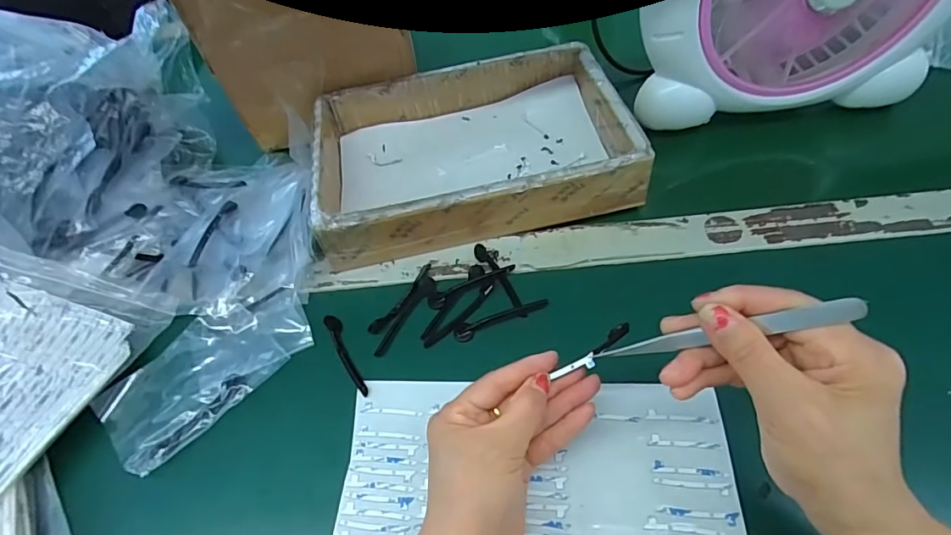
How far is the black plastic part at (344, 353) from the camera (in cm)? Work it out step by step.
Opposite edges: (329, 314), (365, 397)
True size ≈ 6.8 cm
Size in the image = √((365 − 329)² + (397 − 314)²) = 90 px
Focal length ≈ 490 px
Depth = focal length × true size / size in the image = 490 × 6.8 / 90 = 37.0 cm
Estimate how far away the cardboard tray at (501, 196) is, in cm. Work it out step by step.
Opposite edges: (313, 207), (646, 136)
True size ≈ 30.1 cm
Size in the image = √((646 − 313)² + (207 − 136)²) = 340 px
Depth = focal length × true size / size in the image = 490 × 30.1 / 340 = 43.4 cm
